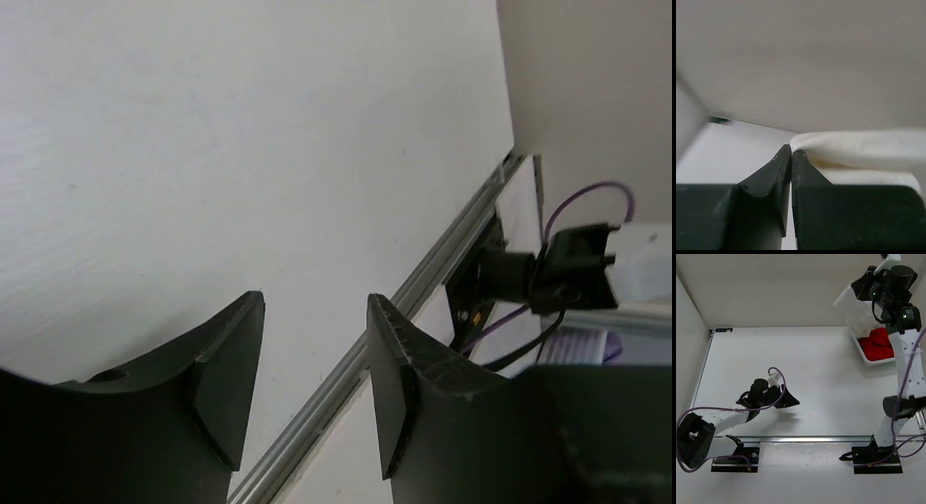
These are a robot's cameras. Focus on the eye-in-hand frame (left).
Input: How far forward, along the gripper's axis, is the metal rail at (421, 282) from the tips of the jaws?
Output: 15.7 cm
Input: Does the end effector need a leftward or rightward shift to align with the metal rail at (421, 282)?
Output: right
